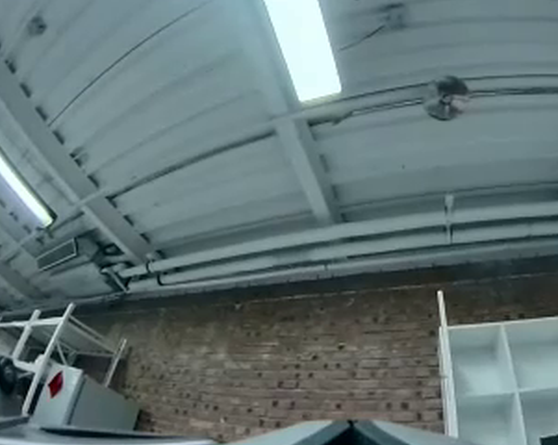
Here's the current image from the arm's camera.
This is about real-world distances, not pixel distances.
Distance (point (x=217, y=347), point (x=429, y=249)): 1.62m.
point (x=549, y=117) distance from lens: 1.12m.
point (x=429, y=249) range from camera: 1.55m.
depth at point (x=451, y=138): 1.44m.
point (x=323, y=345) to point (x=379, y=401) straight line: 0.50m.
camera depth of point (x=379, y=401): 1.16m.
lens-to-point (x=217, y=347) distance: 1.94m.
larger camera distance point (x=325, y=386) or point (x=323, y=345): Point (x=323, y=345).
